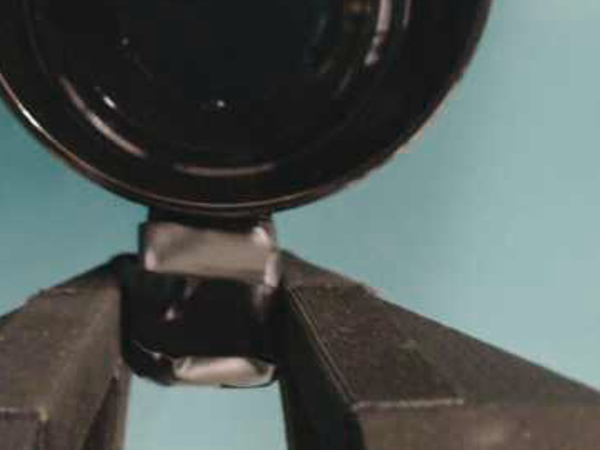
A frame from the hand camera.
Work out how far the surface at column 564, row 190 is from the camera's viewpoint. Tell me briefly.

About 22.1 centimeters.

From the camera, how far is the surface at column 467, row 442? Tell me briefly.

Depth: 9.3 centimeters.

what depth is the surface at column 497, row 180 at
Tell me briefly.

Maybe 21.8 centimeters.

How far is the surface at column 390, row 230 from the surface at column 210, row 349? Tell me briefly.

They're about 8.4 centimeters apart.

